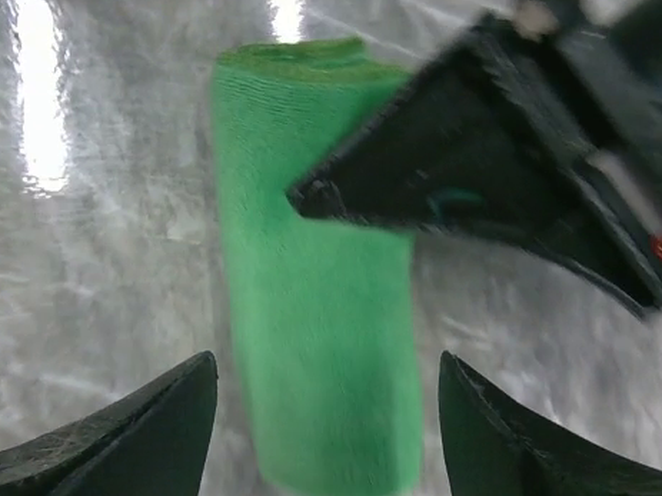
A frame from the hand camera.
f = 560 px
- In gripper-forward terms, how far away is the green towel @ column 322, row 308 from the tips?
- 4.7 cm.
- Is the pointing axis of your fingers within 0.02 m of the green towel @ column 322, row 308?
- No.
